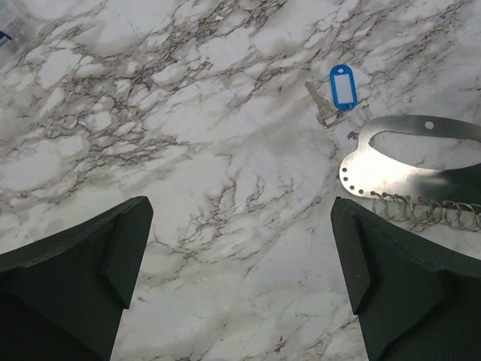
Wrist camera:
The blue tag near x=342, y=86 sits 21 centimeters from the gripper's fingertips.
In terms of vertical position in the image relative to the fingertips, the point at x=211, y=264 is further down.
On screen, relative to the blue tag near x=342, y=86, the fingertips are lower.
